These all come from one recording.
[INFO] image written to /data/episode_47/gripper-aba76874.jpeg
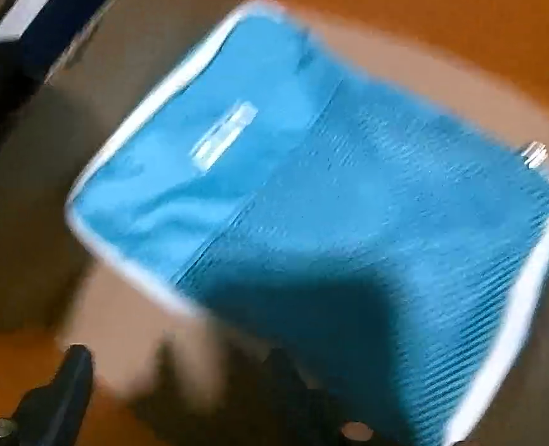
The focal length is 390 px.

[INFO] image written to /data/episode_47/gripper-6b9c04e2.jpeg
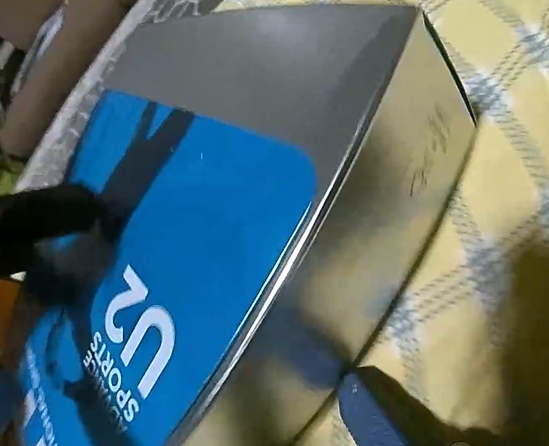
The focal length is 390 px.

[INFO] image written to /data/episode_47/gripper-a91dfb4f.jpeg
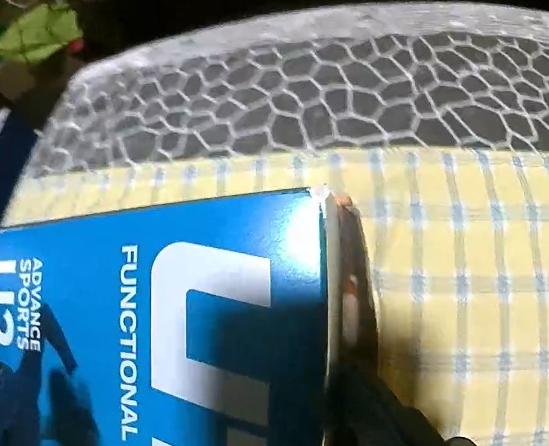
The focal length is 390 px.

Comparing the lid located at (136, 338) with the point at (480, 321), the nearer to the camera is the lid located at (136, 338).
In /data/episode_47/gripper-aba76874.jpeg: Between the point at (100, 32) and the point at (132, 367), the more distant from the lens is the point at (132, 367).
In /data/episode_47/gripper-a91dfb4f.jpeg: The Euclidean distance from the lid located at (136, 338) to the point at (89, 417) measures 3.6 centimeters.
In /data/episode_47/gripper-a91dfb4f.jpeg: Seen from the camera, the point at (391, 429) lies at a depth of 8.5 centimeters.
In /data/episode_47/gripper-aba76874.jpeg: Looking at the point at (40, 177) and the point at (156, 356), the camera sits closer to the point at (40, 177).
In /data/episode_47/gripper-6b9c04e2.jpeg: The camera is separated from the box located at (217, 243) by 9.4 centimeters.
